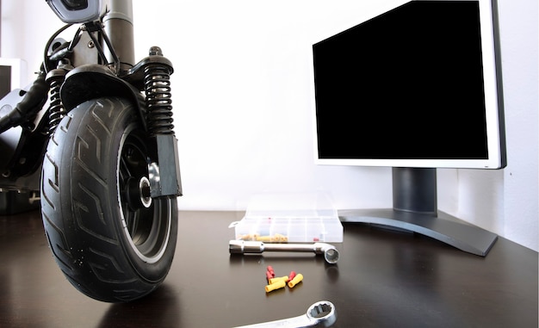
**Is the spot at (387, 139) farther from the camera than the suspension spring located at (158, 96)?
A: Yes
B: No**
A

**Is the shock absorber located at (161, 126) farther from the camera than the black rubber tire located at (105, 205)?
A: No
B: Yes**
B

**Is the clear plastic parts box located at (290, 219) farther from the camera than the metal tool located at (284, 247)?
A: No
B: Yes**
B

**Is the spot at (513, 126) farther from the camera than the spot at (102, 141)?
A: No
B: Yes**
B

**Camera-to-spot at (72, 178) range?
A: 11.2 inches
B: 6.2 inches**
A

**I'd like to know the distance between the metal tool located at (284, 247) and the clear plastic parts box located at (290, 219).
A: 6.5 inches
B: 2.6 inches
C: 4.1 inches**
C

